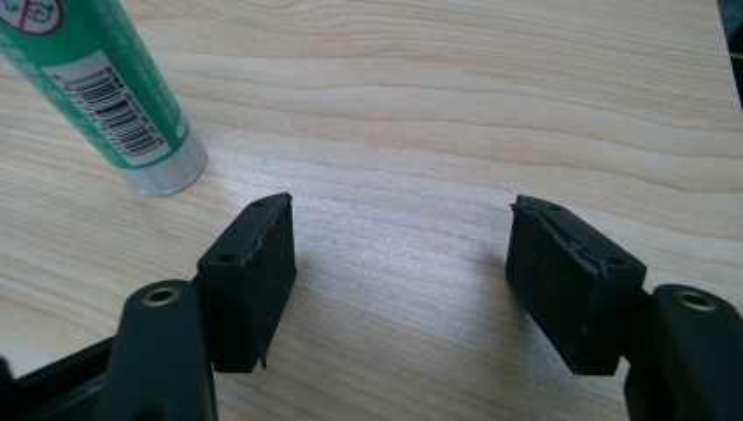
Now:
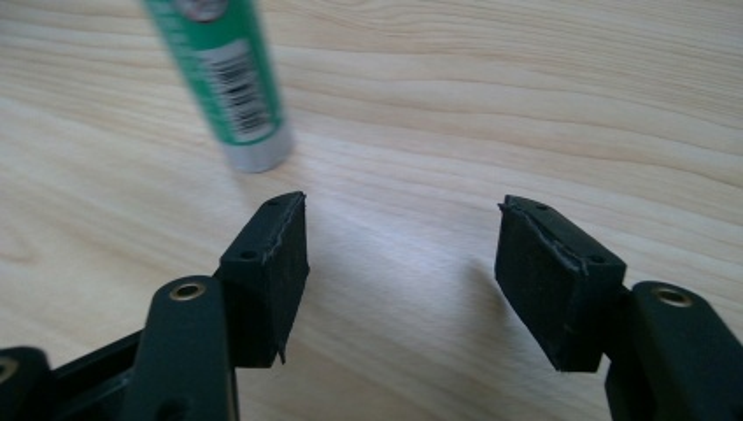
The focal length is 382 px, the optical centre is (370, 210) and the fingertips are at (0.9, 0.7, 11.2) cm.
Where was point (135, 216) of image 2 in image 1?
[21, 252]
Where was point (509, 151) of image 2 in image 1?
[438, 160]
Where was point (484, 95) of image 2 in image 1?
[415, 100]
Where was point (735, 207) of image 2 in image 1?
[672, 211]
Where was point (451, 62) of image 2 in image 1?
[382, 66]
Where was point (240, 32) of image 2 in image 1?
[96, 44]
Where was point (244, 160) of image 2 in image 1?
[145, 184]
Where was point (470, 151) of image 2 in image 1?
[397, 162]
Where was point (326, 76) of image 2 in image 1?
[245, 85]
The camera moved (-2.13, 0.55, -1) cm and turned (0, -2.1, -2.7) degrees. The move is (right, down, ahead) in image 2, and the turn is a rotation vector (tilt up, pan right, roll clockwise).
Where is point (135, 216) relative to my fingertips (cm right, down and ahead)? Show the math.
In image 1: (21, 252)
Lens distortion: small
With the camera's turn undone = (21, 252) rotated by (0, 2.1, 2.7) degrees = (44, 235)
Disparity in x = 44 - 135 = -91 px
Pixels from centre = 44 - 370 = -326 px
Depth = (focal length * move right - pixels from centre * move ahead) / disparity = (382 * (-2.13) - (-326) * (-1)) / (-91) = (-813.66 - 326) / (-91) = -1139.66 / (-91) = 12.5 cm
Right of the camera = (x - centre x) * depth / focal length = (135 - 370) * 12.5 / 382 = -7.7 cm
Down from the camera = (y - centre y) * depth / focal length = (216 - 210) * 12.5 / 382 = 0.2 cm
Offset = (right, down, depth) - fingertips = (-7.7, 0.2, 12.5) - (0.9, 0.7, 11.2) = (-8.6, -0.5, 1.3) cm
Between the fingers? no
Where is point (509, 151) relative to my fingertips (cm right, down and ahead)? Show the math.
In image 1: (438, 160)
Lens distortion: small
With the camera's turn undone = (438, 160) rotated by (0, 2.1, 2.7) degrees = (455, 163)
Disparity in x = 455 - 509 = -54 px
Pixels from centre = 455 - 370 = 85 px
Depth = (focal length * move right - pixels from centre * move ahead) / disparity = (382 * (-2.13) - 85 * (-1)) / (-54) = (-813.66 - (-85)) / (-54) = -728.66 / (-54) = 13.5 cm
Right of the camera = (x - centre x) * depth / focal length = (509 - 370) * 13.5 / 382 = 4.9 cm
Down from the camera = (y - centre y) * depth / focal length = (151 - 210) * 13.5 / 382 = -2.1 cm
Offset = (right, down, depth) - fingertips = (4.9, -2.1, 13.5) - (0.9, 0.7, 11.2) = (4.0, -2.8, 2.3) cm
Between the fingers? no
